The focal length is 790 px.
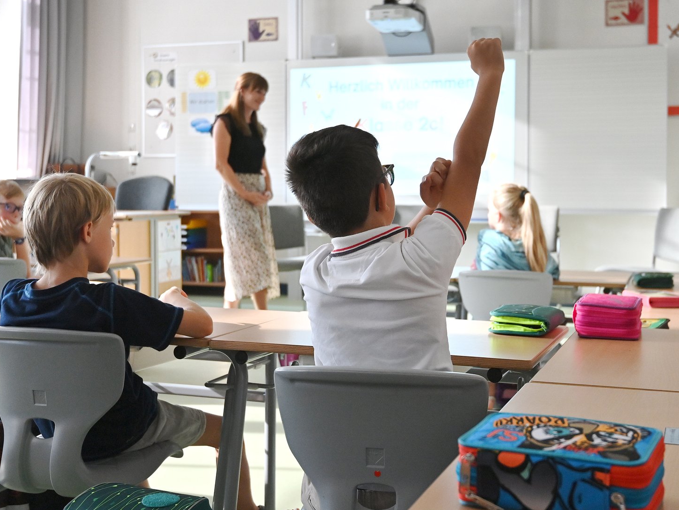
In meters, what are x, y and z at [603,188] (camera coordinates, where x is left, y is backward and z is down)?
(-2.12, -6.22, -0.54)

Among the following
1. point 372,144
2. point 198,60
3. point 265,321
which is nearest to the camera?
point 372,144

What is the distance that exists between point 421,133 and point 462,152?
542cm

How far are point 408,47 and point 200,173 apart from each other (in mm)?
2239

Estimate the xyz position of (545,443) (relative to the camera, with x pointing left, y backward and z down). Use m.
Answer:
(-0.21, -0.77, 0.19)

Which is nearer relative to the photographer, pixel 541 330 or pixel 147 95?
pixel 541 330

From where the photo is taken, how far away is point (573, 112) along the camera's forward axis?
20.4ft

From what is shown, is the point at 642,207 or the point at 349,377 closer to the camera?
the point at 349,377

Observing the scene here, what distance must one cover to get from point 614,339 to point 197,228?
230 inches

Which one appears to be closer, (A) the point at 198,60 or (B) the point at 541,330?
(B) the point at 541,330

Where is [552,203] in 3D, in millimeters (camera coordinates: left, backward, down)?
(-1741, -6366, -425)

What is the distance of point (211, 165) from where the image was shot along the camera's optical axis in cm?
732

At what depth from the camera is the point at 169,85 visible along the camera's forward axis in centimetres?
769

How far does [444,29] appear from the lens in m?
6.80

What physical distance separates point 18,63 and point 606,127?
17.3 ft

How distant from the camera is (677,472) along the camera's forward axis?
2.89ft

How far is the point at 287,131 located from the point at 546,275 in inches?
173

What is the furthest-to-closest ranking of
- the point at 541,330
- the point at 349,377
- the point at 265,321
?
the point at 265,321, the point at 541,330, the point at 349,377

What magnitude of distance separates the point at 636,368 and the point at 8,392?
130 cm

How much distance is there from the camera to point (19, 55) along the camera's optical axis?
7.43 m

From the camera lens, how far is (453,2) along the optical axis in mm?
6791

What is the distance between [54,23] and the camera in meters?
7.64

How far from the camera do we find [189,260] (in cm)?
721
